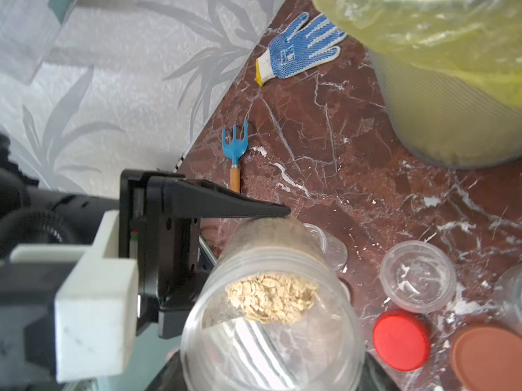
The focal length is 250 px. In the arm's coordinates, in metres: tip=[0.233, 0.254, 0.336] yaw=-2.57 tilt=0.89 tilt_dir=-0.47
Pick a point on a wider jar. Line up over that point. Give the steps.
Wider jar: at (274, 376)
Where the gripper would land: (388, 315)
Gap right in the picture ≈ -0.006 m
Gap up in the picture ≈ -0.007 m
Picture right, in the arm's axes = (cos(yaw), sin(yaw)) = (cos(-2.57), sin(-2.57)) = (-0.841, -0.541)
Picture up, in the arm's axes = (-sin(yaw), cos(yaw)) = (0.541, -0.841)
Move = gap right × picture right + gap up × picture up = -0.006 × (-0.841, -0.541) + (-0.007) × (0.541, -0.841) = (0.001, 0.009) m
New position = tip + move = (0.233, 0.254) + (0.001, 0.009) = (0.234, 0.263) m
Length of the move = √(0.001² + 0.009²) = 0.009 m
Already lined up (within 0.02 m)? 0.009 < 0.02, so yes
